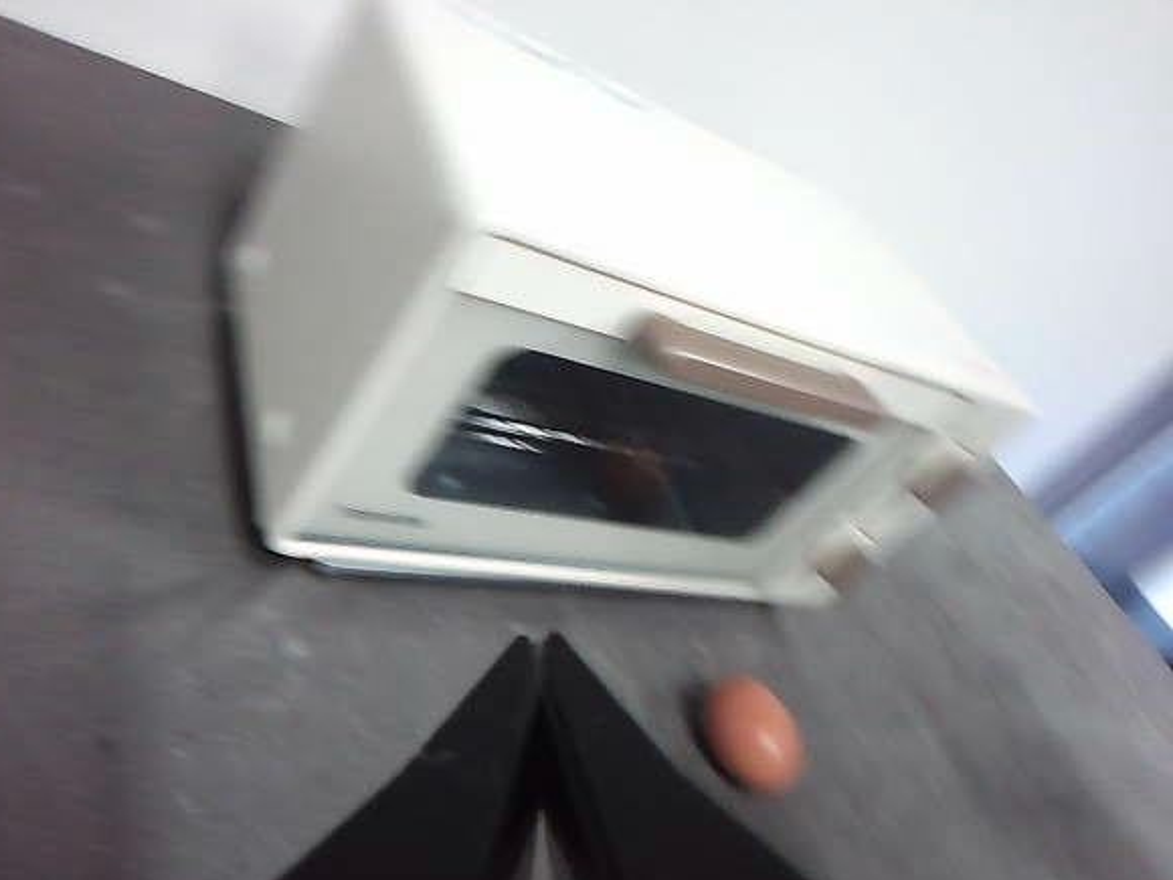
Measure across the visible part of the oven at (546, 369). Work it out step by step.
True span ≈ 41.3 cm
Edge pixels: (245, 214), (888, 545)
Apparent span = √((888 - 245)² + (545 - 214)²) = 723 px
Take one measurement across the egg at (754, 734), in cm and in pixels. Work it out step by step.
True span ≈ 4.5 cm
Edge pixels: (718, 762), (786, 711)
Apparent span = √((786 - 718)² + (762 - 711)²) = 85 px
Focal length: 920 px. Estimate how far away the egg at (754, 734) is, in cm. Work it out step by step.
Distance from the camera = focal length × true span / apparent span = 920 × 4.5 / 85 = 48.7 cm
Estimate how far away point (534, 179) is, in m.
0.33
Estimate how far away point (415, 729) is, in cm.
39.4
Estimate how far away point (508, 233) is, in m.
0.30
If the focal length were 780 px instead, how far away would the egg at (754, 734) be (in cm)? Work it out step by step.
Distance from the camera = focal length × true span / apparent span = 780 × 4.5 / 85 = 41.3 cm
